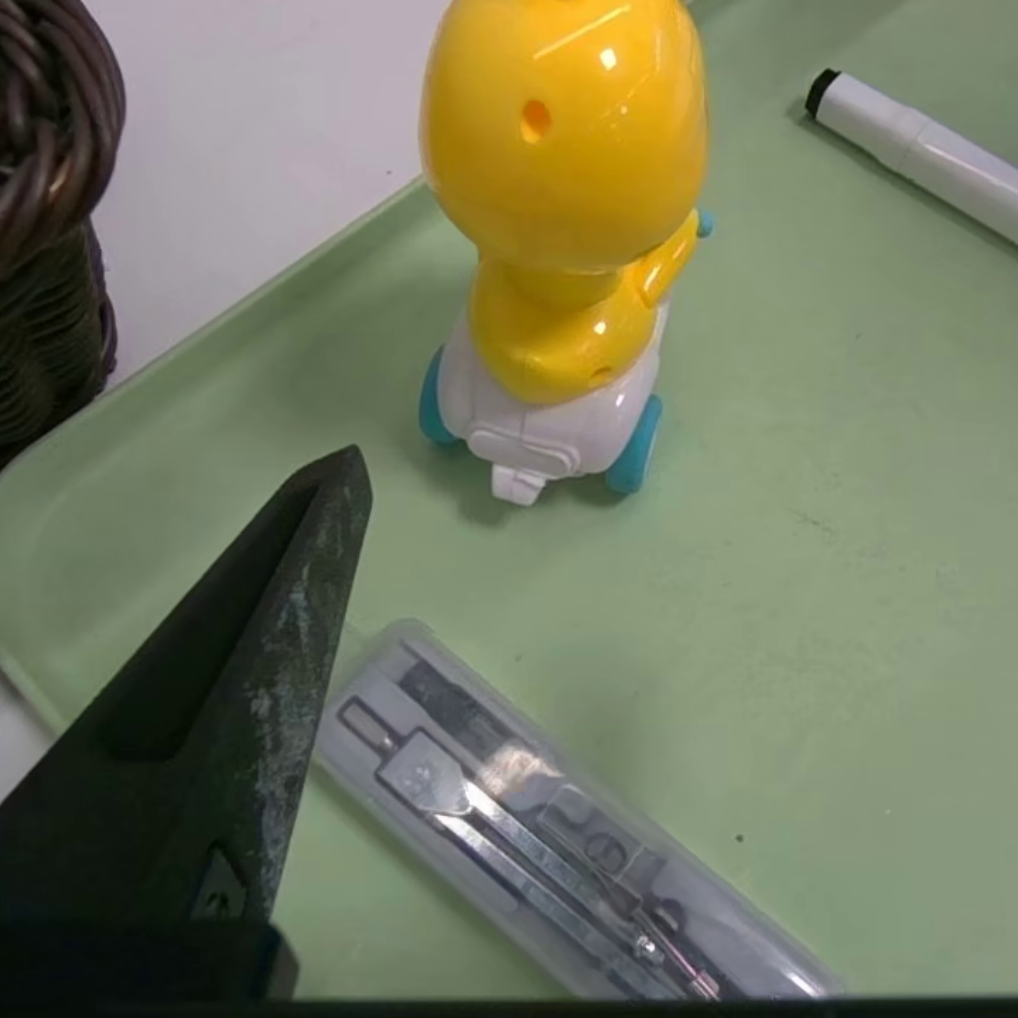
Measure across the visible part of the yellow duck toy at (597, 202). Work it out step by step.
True size ≈ 4.4 cm
Endpoints: (442, 205), (697, 201)
Size in pixels = sqrt((697 - 442)^2 + (205 - 201)^2) = 255 px
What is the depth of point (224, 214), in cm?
26.1
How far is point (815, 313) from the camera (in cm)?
25.9
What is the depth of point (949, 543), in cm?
23.4
